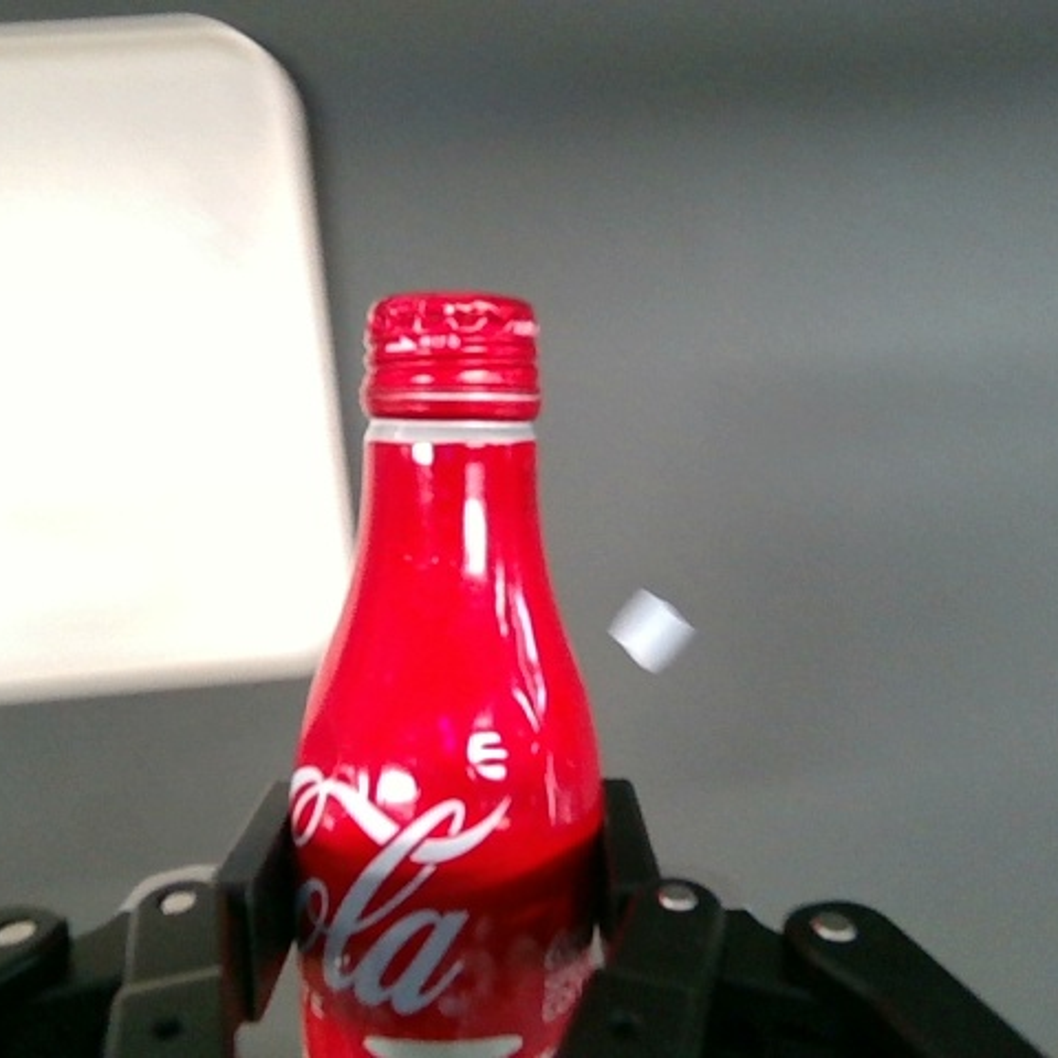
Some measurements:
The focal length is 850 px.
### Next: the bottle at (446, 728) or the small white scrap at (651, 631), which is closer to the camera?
the bottle

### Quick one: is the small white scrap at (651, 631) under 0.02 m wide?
no

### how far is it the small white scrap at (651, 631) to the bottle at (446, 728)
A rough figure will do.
0.29 m

